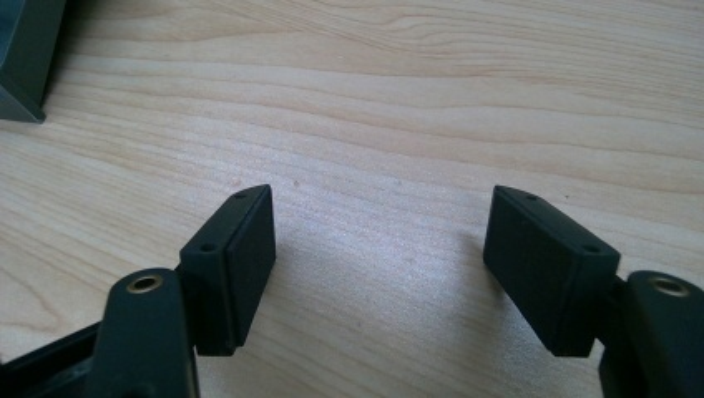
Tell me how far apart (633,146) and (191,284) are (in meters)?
0.156

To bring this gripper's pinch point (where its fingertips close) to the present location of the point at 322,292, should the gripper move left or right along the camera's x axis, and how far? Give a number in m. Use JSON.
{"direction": "left", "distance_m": 0.017}

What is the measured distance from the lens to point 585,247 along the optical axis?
0.066 metres

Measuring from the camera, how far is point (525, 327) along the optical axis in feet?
0.344

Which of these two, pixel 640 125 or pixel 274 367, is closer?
pixel 274 367

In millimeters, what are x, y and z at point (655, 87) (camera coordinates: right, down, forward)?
(126, -46, 148)

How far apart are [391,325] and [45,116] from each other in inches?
5.87

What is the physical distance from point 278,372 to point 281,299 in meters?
0.020

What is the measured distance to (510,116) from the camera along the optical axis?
14.0 centimetres

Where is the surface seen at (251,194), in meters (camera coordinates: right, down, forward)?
(-0.024, -0.001, 0.088)

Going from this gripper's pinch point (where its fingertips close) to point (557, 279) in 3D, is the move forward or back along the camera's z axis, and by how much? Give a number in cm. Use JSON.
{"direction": "back", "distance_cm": 4.3}

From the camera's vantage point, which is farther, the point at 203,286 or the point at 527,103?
the point at 527,103

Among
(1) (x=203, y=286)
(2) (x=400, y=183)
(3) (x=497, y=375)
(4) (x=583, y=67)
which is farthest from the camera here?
(4) (x=583, y=67)

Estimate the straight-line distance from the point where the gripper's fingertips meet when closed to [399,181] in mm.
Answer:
21

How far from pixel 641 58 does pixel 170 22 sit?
20.7 centimetres

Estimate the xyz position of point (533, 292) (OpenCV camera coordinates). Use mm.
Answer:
(38, 20, 76)

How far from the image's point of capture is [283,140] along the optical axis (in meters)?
0.133

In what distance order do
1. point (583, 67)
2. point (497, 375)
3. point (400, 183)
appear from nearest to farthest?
1. point (497, 375)
2. point (400, 183)
3. point (583, 67)

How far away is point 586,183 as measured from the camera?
0.128 m

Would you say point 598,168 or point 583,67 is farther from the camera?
point 583,67

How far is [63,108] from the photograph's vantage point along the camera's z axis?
0.139 meters

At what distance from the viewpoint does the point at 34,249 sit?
0.114 m

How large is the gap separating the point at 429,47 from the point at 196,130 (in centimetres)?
10.2

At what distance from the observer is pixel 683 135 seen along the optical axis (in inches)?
5.41

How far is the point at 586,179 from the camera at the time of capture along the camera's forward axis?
12.8cm

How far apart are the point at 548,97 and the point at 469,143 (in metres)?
0.043

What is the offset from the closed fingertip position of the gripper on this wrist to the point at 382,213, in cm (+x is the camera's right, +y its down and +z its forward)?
(0.2, -0.2, 0.9)
